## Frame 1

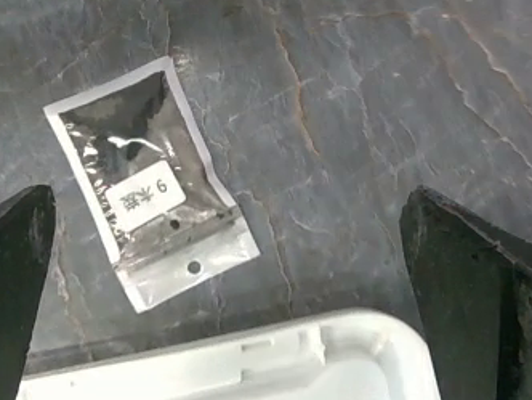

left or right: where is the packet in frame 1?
left
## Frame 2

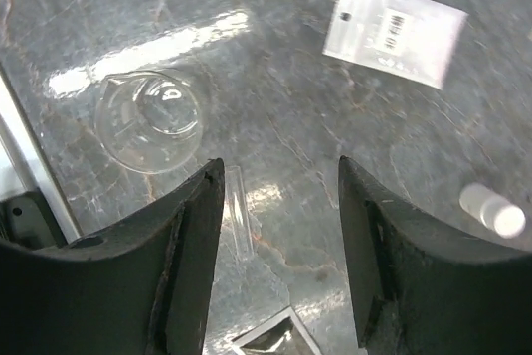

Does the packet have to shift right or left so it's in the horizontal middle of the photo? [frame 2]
left
